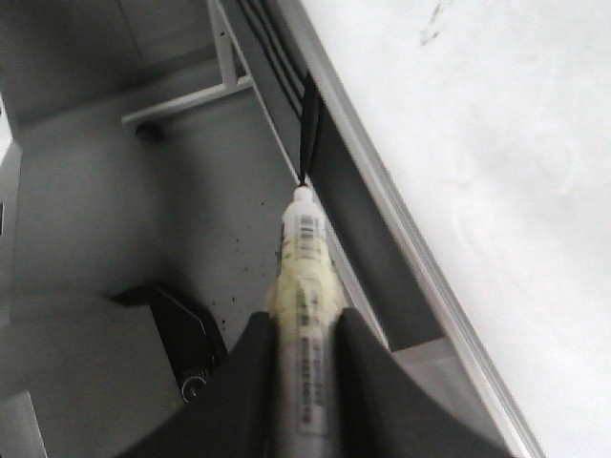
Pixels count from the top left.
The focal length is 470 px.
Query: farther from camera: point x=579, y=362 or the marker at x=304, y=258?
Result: Farther: point x=579, y=362
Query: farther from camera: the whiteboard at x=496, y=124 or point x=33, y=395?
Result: Farther: point x=33, y=395
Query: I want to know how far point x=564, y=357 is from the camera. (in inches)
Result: I'd say 10.0 in.
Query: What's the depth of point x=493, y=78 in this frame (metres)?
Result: Roughly 0.262 m.
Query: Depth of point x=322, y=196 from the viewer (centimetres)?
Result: Somewhere near 71.5 cm.
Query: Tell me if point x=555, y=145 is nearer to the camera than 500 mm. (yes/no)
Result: Yes
